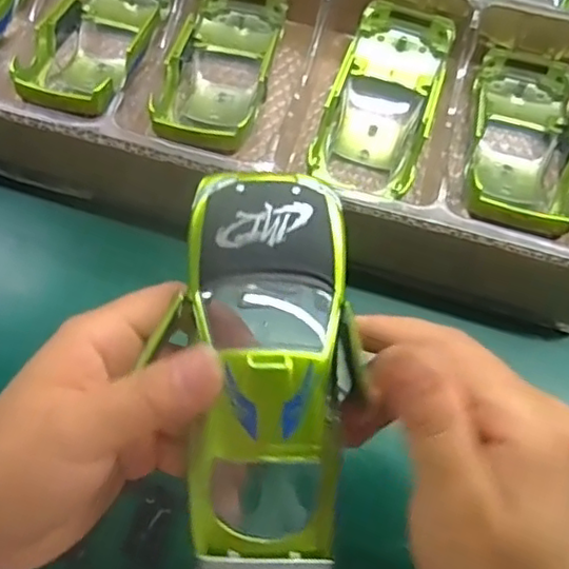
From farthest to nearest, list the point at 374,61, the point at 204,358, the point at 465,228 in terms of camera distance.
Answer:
the point at 374,61 > the point at 465,228 > the point at 204,358

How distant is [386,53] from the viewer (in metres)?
0.381

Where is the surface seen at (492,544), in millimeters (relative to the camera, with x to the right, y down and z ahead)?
(57, 71, 195)

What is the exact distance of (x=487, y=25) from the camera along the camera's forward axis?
37.1 cm

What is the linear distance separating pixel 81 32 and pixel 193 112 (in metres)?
0.094

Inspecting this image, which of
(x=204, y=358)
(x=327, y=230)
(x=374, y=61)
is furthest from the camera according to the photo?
(x=374, y=61)

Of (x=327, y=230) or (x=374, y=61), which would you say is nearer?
(x=327, y=230)

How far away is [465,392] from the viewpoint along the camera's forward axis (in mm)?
203

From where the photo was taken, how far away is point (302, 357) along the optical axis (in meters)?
0.206

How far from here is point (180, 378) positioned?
0.650ft

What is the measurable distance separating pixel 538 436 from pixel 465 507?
0.095 feet

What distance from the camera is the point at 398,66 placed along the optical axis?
14.94 inches

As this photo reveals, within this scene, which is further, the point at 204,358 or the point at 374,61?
the point at 374,61

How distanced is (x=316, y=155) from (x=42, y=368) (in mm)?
189

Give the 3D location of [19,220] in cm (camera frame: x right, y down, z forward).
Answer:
(-14.5, -3.5, 34.8)

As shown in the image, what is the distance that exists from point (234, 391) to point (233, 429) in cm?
1.2

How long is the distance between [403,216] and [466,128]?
83 millimetres

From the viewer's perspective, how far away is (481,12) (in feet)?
1.177

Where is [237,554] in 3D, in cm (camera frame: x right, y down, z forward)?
(-1.5, 8.4, 21.1)

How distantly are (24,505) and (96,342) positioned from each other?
53mm

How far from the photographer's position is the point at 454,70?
1.181 feet

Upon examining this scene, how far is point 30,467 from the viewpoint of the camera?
0.635 ft
